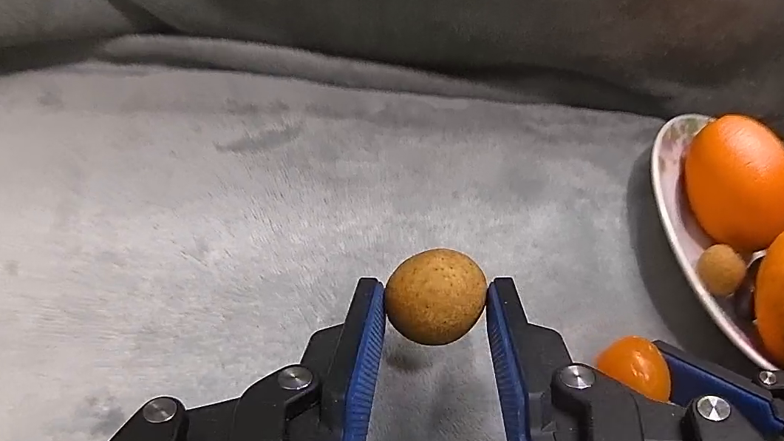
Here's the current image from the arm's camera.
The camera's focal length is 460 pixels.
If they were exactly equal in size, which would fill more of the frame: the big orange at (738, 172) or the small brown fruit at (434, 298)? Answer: The small brown fruit
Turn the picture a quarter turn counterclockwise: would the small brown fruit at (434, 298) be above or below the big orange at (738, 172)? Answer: Below
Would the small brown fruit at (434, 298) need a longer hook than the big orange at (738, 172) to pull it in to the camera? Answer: No
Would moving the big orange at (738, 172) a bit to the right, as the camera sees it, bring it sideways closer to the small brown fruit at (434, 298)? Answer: No
